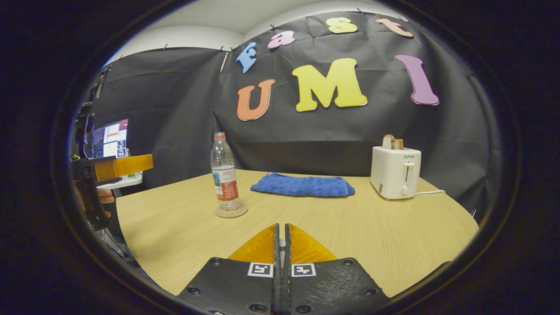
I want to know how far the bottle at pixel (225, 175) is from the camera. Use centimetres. Around 33.5 centimetres.
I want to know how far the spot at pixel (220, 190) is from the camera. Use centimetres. Around 33.5 centimetres.
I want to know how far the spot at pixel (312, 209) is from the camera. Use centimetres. Around 33.7 centimetres.
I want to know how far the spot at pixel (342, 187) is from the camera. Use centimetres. Around 42.5 centimetres.
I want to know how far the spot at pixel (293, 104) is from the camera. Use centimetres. Around 69.2 centimetres.
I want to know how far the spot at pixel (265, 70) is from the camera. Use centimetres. Around 79.6 centimetres.
